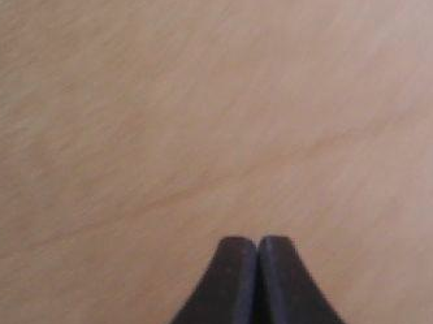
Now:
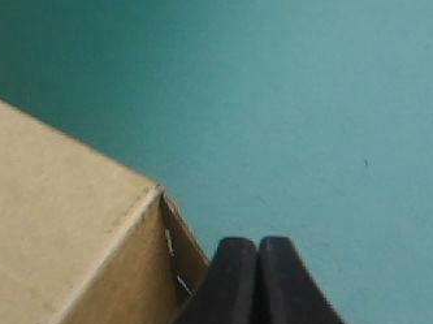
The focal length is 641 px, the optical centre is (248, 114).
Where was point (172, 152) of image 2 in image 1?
out of view
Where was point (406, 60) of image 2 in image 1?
out of view
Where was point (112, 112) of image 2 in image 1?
out of view
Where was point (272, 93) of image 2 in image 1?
out of view
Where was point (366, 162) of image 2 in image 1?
out of view
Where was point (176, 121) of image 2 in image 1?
out of view
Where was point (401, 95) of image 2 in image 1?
out of view
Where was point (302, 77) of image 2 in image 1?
out of view
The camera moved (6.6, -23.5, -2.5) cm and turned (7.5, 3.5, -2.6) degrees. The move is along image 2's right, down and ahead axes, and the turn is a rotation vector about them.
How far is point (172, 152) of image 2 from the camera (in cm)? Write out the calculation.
Match in image 1: out of view, so can't triangulate
Depth by eye: about 44.8 cm
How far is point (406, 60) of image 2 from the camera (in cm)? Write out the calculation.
Match in image 1: out of view, so can't triangulate
Depth by eye: about 49.0 cm
